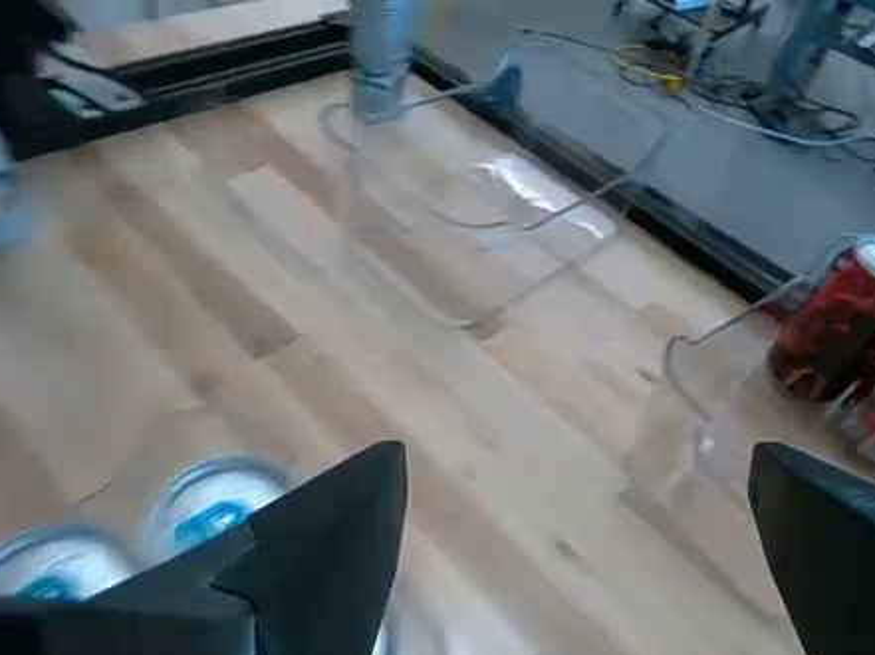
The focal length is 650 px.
The distance separating the can tops at (213, 505) from the fingertips is seventeen centimetres.
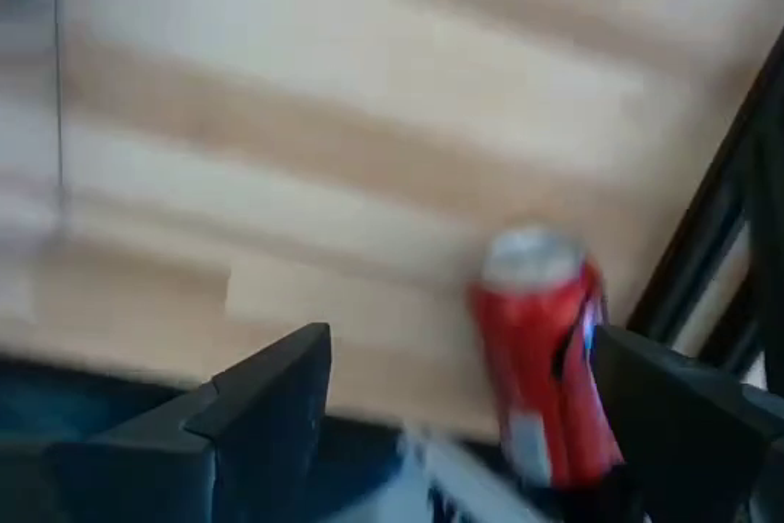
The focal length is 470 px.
The distance separating the can at (536, 356) from the fingertips is twelve centimetres.
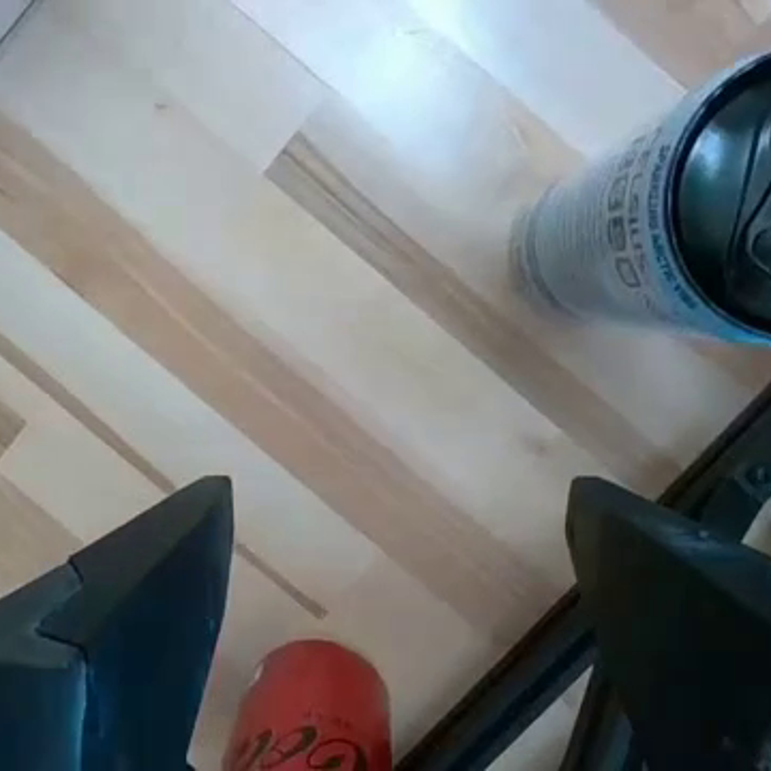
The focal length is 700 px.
The distance separating the red can at (305, 703) from the fingertips is eighteen centimetres.
